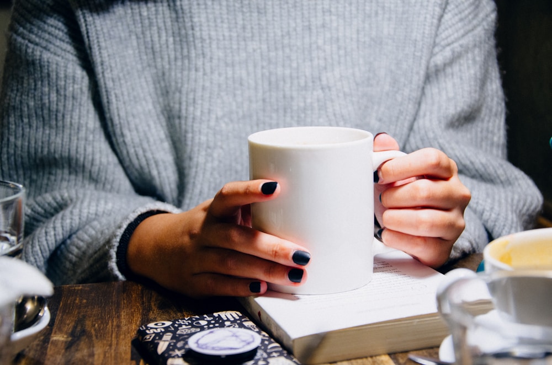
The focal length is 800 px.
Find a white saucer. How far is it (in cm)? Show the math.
Location: (28, 333)
Edges: (11, 350), (49, 314)
Size in pixels = √((49 − 11)² + (350 − 314)²) = 52 px
Actual size ≈ 2.9 cm
Depth = focal length × actual size / size in pixels = 800 × 2.9 / 52 = 44.6 cm
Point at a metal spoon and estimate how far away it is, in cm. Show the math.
Location: (28, 311)
Edges: (13, 330), (41, 296)
Size in pixels = √((41 − 13)² + (330 − 296)²) = 44 px
Actual size ≈ 2.6 cm
Depth = focal length × actual size / size in pixels = 800 × 2.6 / 44 = 47.3 cm
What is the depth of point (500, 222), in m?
0.765
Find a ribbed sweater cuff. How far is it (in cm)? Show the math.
Location: (125, 243)
Edges: (120, 272), (144, 211)
Size in pixels = √((144 − 120)² + (272 − 211)²) = 66 px
Actual size ≈ 5.4 cm
Depth = focal length × actual size / size in pixels = 800 × 5.4 / 66 = 65.5 cm
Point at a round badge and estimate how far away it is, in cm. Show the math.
Location: (225, 342)
Edges: (187, 343), (260, 342)
Size in pixels = √((260 − 187)² + (343 − 342)²) = 73 px
Actual size ≈ 4.2 cm
Depth = focal length × actual size / size in pixels = 800 × 4.2 / 73 = 46.0 cm
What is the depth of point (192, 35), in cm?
83.6
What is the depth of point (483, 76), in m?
0.873
